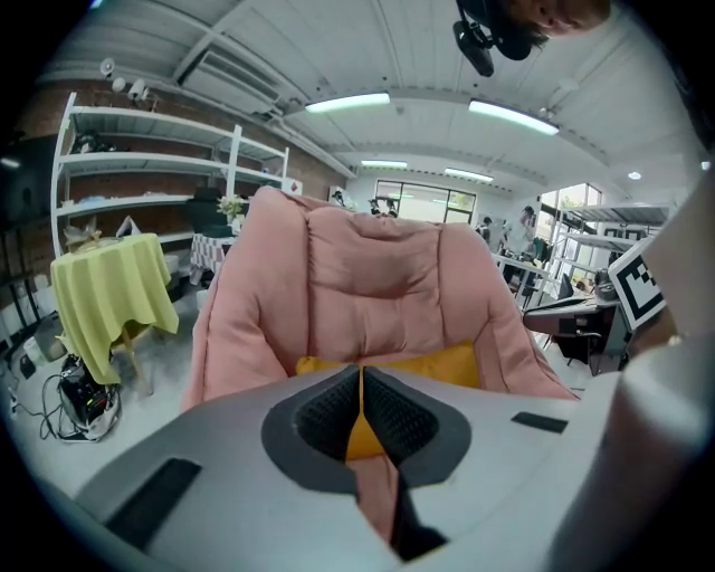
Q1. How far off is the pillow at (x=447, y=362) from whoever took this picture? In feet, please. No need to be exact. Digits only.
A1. 1

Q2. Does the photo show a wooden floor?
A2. nope

